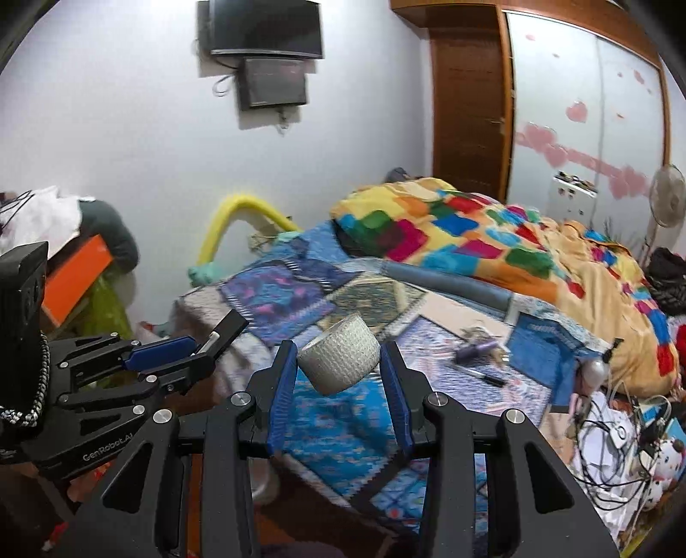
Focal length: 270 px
The true width of the white tape roll near (334, 361) is 0.04 m.
